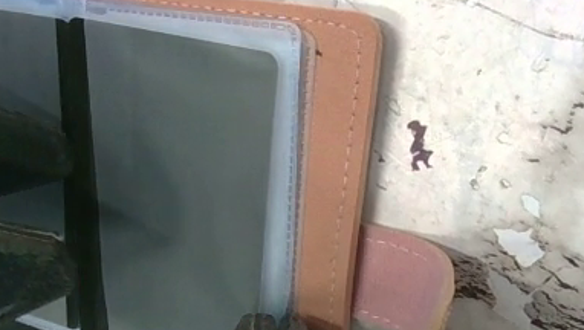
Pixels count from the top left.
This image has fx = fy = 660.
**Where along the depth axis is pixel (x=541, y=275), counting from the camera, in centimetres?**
11.7 cm.

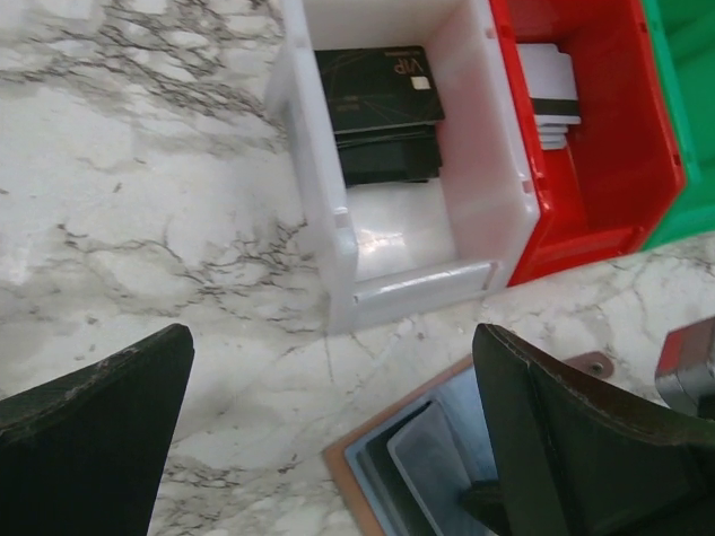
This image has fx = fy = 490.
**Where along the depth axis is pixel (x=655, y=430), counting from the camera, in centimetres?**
6.9 cm.

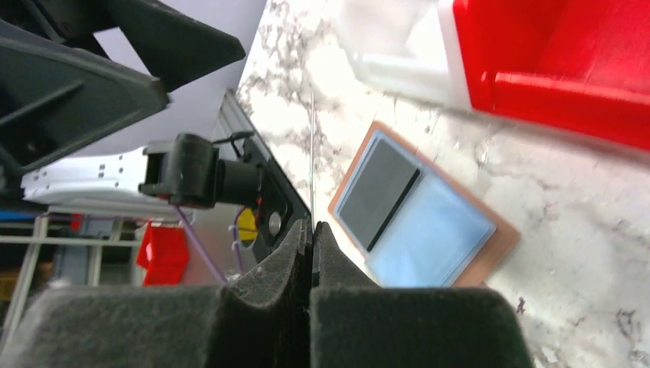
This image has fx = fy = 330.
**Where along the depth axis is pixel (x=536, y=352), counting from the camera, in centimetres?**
18.2 cm.

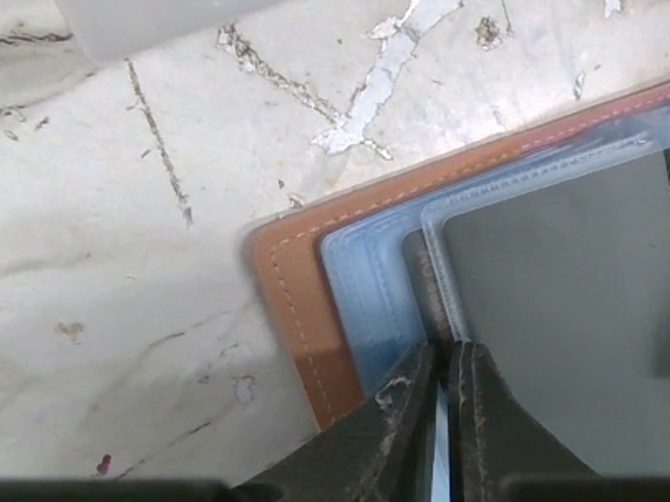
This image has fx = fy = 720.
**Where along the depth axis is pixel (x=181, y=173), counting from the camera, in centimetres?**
13.2 cm.

